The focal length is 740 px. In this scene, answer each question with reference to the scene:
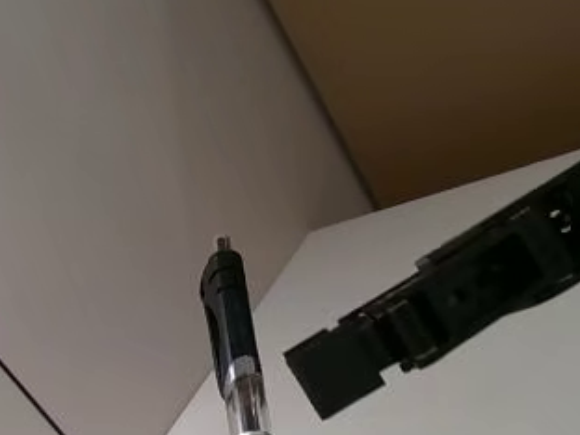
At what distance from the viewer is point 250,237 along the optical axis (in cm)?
80.2

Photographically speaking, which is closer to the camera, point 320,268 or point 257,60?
point 320,268

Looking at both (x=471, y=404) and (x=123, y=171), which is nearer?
(x=471, y=404)

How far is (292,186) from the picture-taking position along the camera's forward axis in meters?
0.88

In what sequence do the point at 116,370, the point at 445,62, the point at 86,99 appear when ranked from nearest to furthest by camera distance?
the point at 116,370
the point at 86,99
the point at 445,62

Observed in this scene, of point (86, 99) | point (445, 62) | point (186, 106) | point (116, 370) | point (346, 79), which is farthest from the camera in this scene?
point (346, 79)

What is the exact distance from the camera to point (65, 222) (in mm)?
619

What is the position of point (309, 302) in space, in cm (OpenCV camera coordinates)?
(1.9, 8.6, 73.7)

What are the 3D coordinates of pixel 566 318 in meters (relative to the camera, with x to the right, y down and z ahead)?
(0.196, 0.073, 0.531)

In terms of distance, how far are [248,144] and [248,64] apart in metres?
0.10

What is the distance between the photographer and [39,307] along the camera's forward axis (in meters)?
0.58

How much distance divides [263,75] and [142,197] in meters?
0.26

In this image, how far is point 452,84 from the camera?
0.85m

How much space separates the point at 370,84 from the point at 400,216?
174mm

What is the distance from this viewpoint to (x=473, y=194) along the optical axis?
0.80 metres

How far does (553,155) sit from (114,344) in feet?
1.72

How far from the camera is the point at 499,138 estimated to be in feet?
2.82

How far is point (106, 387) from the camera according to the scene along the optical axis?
609mm

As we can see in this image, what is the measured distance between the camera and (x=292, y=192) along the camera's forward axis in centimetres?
87.9

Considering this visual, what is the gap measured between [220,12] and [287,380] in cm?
43.5

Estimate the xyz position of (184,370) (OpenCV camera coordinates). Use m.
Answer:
(-0.100, 0.146, 0.684)

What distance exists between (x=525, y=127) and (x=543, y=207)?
66.3 cm

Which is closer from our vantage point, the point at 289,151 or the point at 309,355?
the point at 309,355
